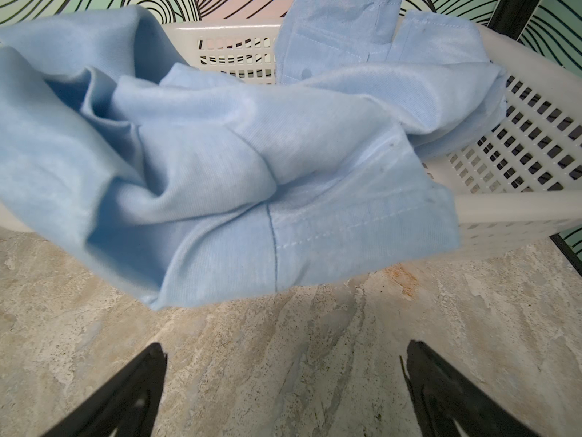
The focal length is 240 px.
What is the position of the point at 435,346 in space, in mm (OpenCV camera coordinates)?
(97, 81, 169)

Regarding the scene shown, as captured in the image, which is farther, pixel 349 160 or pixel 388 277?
pixel 388 277

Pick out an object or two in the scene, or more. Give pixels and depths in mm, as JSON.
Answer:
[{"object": "light blue button-up shirt", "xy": [228, 170], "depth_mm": 74}, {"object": "perforated basket", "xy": [529, 205], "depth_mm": 106}]

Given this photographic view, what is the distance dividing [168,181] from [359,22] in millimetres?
256

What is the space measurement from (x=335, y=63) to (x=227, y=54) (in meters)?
0.127

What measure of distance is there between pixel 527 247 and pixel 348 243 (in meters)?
0.228

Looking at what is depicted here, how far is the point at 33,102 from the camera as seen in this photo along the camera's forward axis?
7.0 centimetres

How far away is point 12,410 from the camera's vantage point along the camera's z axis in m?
0.143

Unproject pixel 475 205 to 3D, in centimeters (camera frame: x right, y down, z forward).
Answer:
(7.6, -0.5, 10.3)

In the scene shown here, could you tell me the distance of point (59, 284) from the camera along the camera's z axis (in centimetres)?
19.1

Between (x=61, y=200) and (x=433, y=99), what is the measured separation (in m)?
0.164

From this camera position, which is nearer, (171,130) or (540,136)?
(171,130)

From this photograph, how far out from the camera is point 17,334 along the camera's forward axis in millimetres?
169

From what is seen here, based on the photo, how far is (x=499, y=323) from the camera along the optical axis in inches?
7.07

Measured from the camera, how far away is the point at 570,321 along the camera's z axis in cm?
18.2

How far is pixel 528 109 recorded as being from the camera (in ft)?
0.651

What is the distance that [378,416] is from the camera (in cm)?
14.6

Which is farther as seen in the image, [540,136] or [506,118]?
[506,118]
